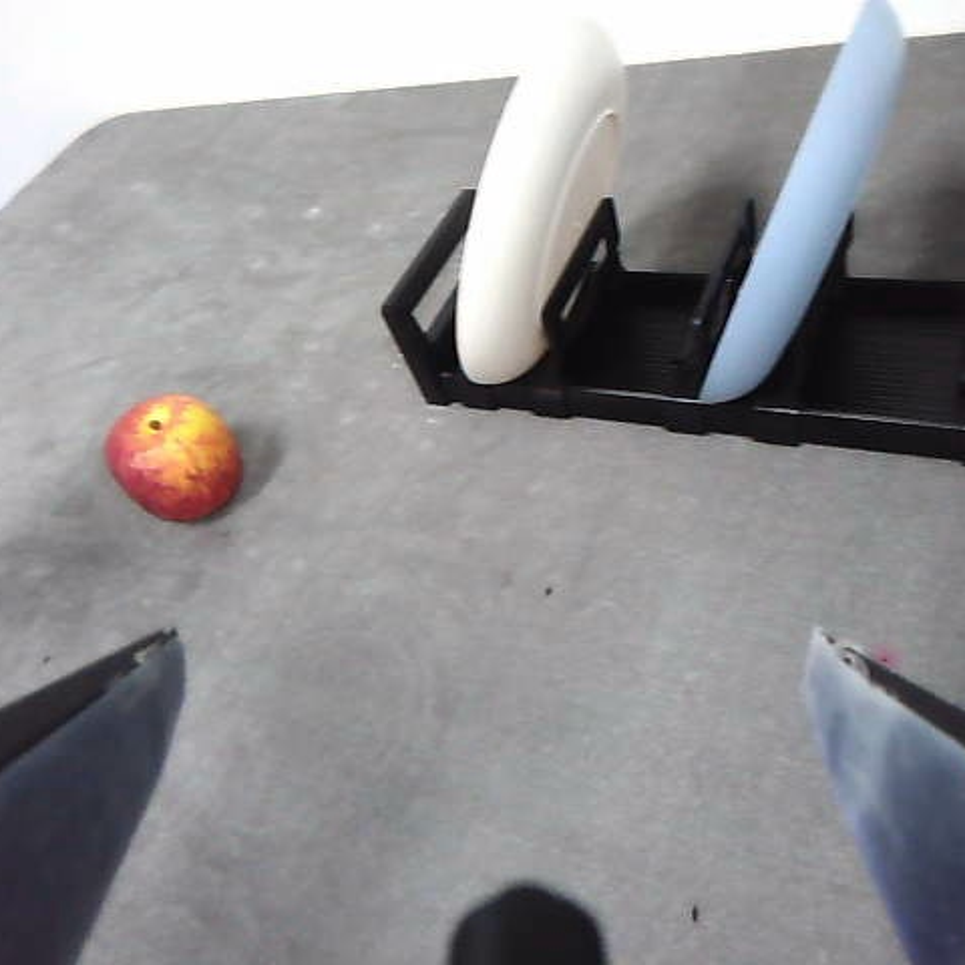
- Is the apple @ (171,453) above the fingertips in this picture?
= yes
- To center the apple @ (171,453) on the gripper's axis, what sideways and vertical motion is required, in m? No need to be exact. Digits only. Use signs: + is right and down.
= -0.20, 0.10
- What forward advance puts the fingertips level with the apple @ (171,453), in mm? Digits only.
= 378
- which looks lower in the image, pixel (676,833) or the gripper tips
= pixel (676,833)
